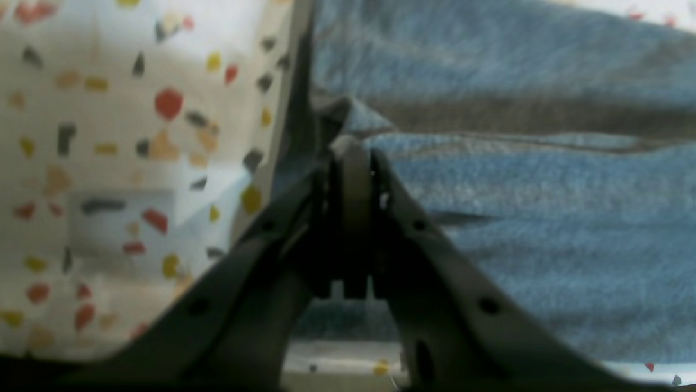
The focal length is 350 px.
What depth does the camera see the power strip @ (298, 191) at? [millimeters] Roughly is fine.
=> not in view
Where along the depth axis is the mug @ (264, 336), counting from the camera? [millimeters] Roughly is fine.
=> not in the image
Pick the farther one: point (101, 111) or point (665, 80).
=> point (665, 80)
Need depth of the speckled table @ (90, 151) from the camera. [millimeters] Roughly is fine.
=> about 166 millimetres
If I'm looking through this camera, how far away is point (210, 97)? [millimeters] Roughly is fine.
=> about 170 millimetres
